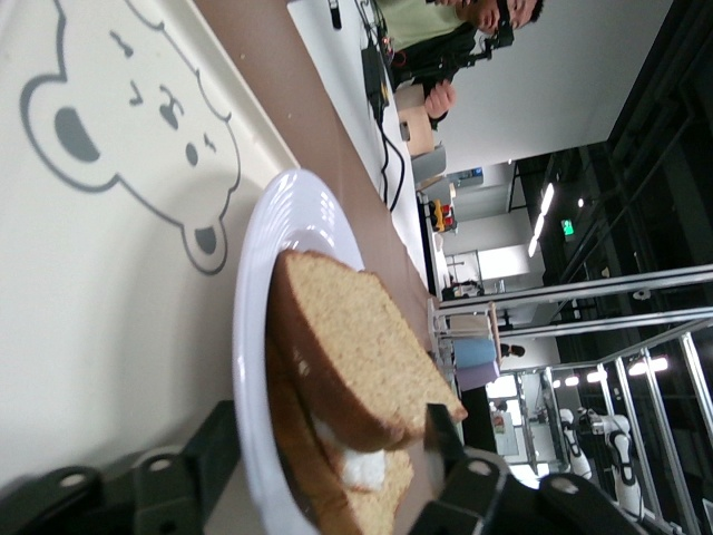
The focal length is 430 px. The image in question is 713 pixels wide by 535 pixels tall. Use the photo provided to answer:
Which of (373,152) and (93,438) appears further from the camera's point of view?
(373,152)

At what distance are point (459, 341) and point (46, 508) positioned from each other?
111.4 centimetres

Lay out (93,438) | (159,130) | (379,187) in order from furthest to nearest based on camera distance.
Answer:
(379,187) > (159,130) > (93,438)

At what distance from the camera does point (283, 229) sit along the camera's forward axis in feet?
0.703

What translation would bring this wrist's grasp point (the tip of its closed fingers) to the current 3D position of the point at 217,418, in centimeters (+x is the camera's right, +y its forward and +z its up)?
(-3.6, -2.3, 1.4)

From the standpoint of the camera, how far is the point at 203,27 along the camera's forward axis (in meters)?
0.205

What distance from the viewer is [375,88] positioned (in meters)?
0.819

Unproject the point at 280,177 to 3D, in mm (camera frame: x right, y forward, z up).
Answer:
(-38, 205, 45)

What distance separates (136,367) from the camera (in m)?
0.144

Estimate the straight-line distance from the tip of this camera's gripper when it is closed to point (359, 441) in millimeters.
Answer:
28

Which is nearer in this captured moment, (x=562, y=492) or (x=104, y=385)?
(x=562, y=492)

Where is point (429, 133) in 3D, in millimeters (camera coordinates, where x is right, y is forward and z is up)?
(247, 1533, 495)

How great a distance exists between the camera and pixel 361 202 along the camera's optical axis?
561 mm

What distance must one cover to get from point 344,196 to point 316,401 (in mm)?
321

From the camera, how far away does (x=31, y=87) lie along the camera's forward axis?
0.123 metres

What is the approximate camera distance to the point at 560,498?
0.325 ft

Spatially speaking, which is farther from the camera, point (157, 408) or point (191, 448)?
point (157, 408)

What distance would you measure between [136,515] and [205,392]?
91 mm

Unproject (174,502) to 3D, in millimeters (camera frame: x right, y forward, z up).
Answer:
(-41, 94, -50)

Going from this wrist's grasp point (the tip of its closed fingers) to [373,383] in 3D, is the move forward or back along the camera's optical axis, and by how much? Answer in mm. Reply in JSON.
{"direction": "forward", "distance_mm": 32}

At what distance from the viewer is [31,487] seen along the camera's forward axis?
0.105m

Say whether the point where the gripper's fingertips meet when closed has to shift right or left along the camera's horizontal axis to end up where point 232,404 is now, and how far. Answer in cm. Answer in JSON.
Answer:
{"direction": "left", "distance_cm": 3.7}

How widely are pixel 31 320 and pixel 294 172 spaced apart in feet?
0.445

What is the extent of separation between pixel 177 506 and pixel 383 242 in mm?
600

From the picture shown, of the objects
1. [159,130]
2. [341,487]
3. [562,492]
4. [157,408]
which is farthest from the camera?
[341,487]

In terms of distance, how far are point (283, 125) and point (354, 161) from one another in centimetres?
25.2

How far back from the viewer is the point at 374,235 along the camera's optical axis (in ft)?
2.012
